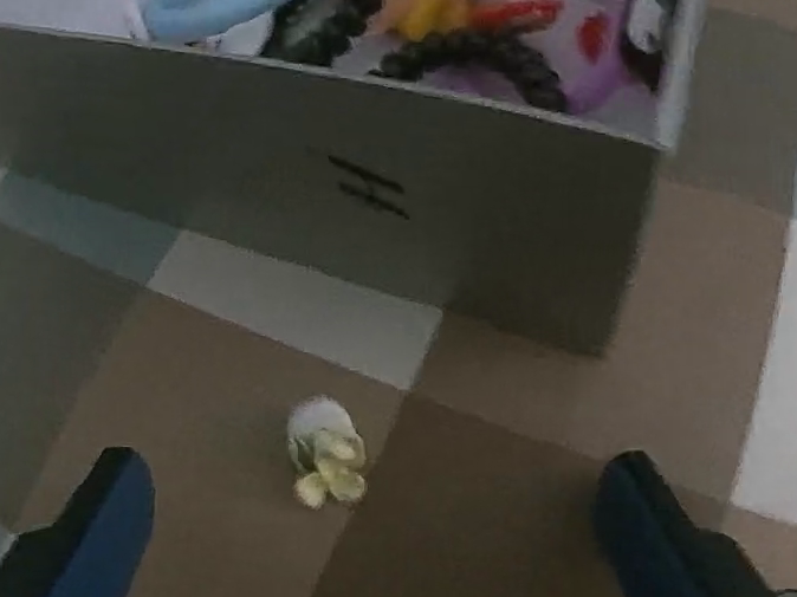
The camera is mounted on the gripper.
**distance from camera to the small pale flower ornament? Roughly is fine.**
0.13 metres

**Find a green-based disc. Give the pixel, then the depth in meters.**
green-based disc not visible

